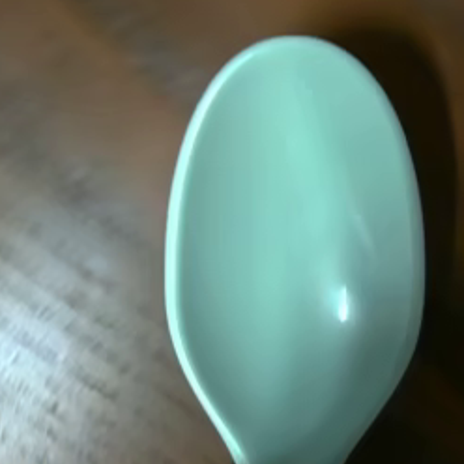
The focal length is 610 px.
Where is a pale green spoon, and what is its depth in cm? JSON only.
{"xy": [296, 227], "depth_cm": 8.1}
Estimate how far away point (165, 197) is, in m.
0.08
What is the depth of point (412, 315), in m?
0.08
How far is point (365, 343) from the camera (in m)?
0.09
